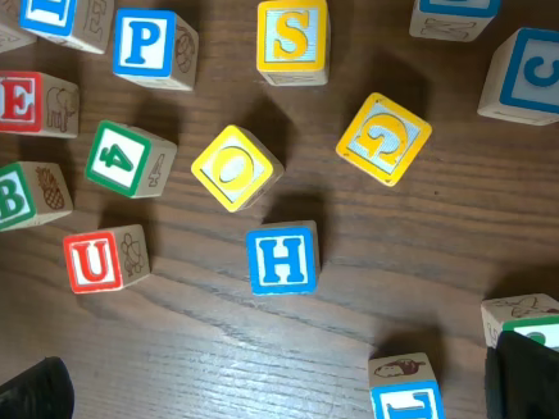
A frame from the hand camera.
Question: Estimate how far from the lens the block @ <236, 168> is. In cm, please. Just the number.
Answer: 19.0

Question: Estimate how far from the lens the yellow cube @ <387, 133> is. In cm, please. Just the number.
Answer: 17.5

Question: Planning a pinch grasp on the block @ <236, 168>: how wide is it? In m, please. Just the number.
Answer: 0.033

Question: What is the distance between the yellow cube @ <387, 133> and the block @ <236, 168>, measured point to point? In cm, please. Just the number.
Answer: 6.8

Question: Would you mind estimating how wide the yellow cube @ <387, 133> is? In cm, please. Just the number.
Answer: 3.0

